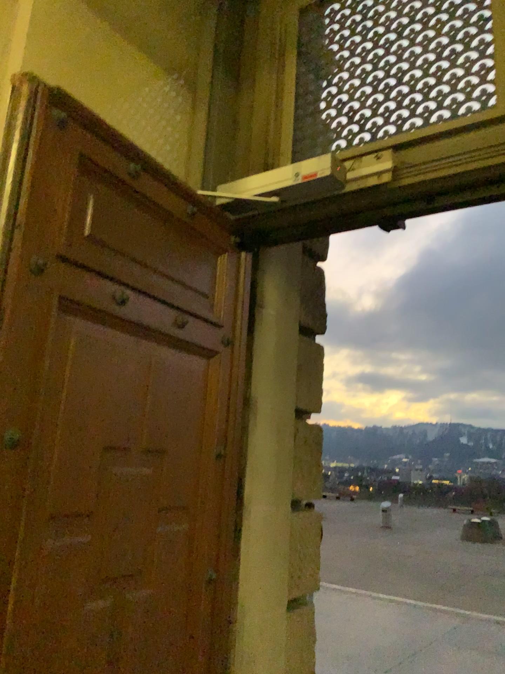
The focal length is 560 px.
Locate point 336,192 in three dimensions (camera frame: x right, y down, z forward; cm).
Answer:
(40, -64, 261)

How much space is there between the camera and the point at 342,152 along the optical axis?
8.52ft

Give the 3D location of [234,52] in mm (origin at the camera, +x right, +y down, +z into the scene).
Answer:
(-99, -1575, 3184)

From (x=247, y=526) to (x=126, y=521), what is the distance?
2.75 ft

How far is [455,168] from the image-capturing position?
89.8 inches

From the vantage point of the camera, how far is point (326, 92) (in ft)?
9.67

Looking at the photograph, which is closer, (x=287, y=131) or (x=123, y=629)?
(x=123, y=629)

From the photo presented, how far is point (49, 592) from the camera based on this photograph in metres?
1.70

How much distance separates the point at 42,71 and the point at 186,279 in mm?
1096

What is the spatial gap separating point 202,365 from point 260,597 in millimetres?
1204

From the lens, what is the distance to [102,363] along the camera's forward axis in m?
1.94

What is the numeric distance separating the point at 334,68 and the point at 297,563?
105 inches

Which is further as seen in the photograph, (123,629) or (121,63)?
(121,63)

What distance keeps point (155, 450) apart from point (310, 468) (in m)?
1.36

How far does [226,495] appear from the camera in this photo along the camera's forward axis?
2572 mm

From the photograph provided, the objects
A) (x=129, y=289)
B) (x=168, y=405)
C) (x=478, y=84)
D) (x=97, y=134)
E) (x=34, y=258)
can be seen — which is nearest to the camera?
(x=34, y=258)

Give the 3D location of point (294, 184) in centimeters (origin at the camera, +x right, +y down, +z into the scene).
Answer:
(20, -68, 262)

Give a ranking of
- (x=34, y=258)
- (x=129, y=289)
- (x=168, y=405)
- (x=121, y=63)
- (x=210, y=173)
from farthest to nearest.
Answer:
1. (x=210, y=173)
2. (x=121, y=63)
3. (x=168, y=405)
4. (x=129, y=289)
5. (x=34, y=258)

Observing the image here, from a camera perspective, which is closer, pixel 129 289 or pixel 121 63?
pixel 129 289

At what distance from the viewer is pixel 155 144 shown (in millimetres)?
3012

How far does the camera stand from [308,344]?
3.36m

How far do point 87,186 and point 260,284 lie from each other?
4.07 feet

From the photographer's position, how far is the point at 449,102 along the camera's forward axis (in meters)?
2.52
